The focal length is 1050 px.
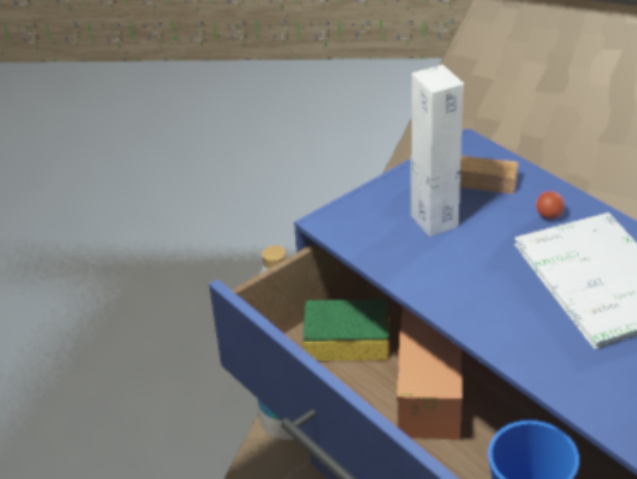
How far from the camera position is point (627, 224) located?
118.5 centimetres

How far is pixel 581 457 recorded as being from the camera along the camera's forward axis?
43.39 inches

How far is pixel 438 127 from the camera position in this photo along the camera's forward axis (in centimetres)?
109.7

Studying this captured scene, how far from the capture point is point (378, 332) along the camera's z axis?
3.970ft

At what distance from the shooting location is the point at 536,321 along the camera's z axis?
1.070 meters

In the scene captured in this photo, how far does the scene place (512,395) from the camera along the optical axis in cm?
117.5
